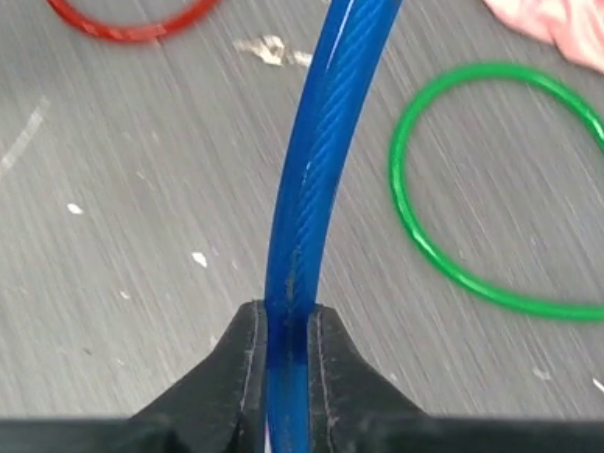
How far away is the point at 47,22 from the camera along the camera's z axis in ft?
1.672

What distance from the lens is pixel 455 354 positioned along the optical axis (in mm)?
461

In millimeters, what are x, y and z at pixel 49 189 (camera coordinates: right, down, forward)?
(-199, -29, 480)

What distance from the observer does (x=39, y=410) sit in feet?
1.462

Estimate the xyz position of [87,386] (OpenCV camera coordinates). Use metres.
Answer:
(-0.160, 0.120, 0.450)

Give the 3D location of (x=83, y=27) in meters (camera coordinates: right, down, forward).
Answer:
(-0.179, -0.163, 0.502)

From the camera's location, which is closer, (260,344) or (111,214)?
(260,344)

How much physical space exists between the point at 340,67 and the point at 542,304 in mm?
395

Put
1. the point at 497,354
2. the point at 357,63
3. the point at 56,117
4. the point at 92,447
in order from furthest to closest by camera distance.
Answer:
the point at 56,117 > the point at 497,354 > the point at 357,63 > the point at 92,447

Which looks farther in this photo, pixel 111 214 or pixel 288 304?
pixel 111 214

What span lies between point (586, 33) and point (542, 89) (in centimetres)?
5.3

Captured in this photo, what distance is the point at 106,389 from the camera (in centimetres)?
45.0

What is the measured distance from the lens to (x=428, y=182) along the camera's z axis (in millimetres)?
488

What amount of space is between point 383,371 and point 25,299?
0.911ft

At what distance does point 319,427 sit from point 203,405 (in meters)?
0.017

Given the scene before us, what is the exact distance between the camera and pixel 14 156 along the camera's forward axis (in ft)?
1.592

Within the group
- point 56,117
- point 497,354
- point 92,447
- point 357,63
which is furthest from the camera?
point 56,117

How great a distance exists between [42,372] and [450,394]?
306 millimetres

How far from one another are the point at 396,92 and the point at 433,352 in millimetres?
210

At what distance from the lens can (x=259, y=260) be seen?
18.59 inches

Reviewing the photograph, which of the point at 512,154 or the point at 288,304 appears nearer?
the point at 288,304

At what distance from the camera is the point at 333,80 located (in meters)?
0.113

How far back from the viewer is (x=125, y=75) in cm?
50.1
